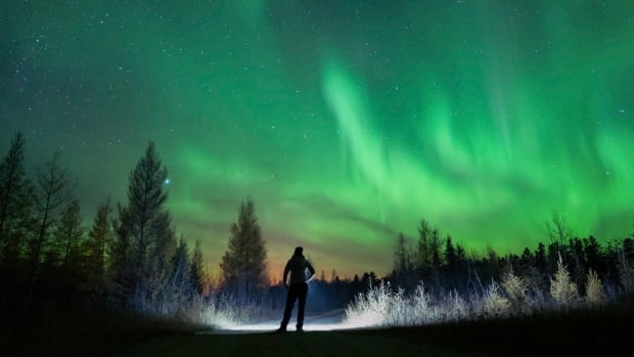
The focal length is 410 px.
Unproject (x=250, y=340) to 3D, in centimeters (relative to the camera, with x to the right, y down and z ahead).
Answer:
(-118, 285, 729)

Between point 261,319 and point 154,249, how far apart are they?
8.81m

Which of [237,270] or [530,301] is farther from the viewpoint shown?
[237,270]

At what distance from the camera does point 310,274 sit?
35.3ft

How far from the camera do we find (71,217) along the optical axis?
41.5 metres

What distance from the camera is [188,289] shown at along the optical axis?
1819cm

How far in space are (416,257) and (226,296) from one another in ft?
134

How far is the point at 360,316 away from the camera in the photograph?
17422 millimetres

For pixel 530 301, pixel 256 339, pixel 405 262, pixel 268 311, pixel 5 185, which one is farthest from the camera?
pixel 405 262

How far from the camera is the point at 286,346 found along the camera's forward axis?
6219 mm

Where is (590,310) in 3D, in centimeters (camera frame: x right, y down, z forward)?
(482, 232, 727)

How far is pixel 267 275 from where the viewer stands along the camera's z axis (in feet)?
156

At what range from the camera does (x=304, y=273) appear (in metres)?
10.5

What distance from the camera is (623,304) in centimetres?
801

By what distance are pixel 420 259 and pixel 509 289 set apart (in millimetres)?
48838

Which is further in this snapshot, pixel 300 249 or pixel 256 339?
pixel 300 249

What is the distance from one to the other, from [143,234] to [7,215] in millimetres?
7846

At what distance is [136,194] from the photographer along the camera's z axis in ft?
93.6

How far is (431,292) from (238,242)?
3132 cm

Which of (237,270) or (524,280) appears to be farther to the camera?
(237,270)

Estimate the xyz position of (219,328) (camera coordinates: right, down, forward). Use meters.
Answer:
(-3.69, 5.69, 15.62)

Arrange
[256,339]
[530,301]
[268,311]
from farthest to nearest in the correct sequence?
1. [268,311]
2. [530,301]
3. [256,339]

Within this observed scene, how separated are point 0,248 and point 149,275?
1624cm
